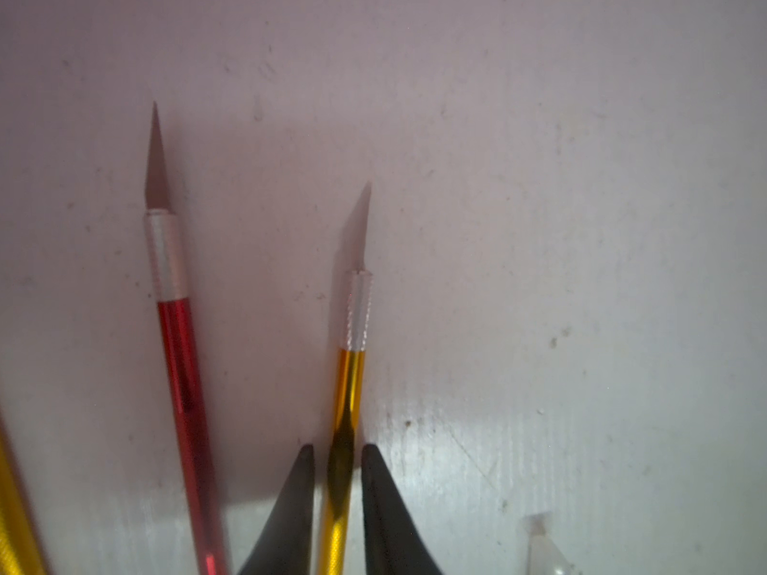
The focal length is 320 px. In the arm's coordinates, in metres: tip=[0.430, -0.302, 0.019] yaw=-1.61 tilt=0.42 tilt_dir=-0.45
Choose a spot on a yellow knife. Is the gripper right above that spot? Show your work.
Yellow knife: pixel (349, 398)
Spot straight below the gripper: (338, 464)
Offset right in the picture ~ 0.004 m
Offset up in the picture ~ 0.019 m
Picture right, in the arm's axes = (cos(yaw), sin(yaw)) = (cos(-1.61), sin(-1.61)) = (-0.039, -0.999)
Picture up, in the arm's axes = (-sin(yaw), cos(yaw)) = (0.999, -0.039)
Move = offset right * picture right + offset up * picture up = 0.004 * (-0.039, -0.999) + 0.019 * (0.999, -0.039) = (0.019, -0.005) m
Target = tip + move = (0.430, -0.302) + (0.019, -0.005) = (0.449, -0.307) m
Distance to move = sqrt(0.019**2 + (-0.005)**2) = 0.01965 m
Lined up (within 0.02 m)? 0.01965 < 0.02, so yes
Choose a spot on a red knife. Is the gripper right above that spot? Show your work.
Red knife: pixel (183, 373)
Spot straight below the gripper: (338, 464)
Offset right in the picture ~ -0.040 m
Offset up in the picture ~ 0.029 m
Picture right, in the arm's axes = (cos(yaw), sin(yaw)) = (cos(-1.61), sin(-1.61)) = (-0.039, -0.999)
Picture up, in the arm's axes = (-sin(yaw), cos(yaw)) = (0.999, -0.039)
Move = offset right * picture right + offset up * picture up = -0.040 * (-0.039, -0.999) + 0.029 * (0.999, -0.039) = (0.031, 0.039) m
Target = tip + move = (0.430, -0.302) + (0.031, 0.039) = (0.461, -0.263) m
Distance to move = sqrt(0.031**2 + 0.039**2) = 0.050 m
Lined up (within 0.02 m)? 0.050 >= 0.02, so no
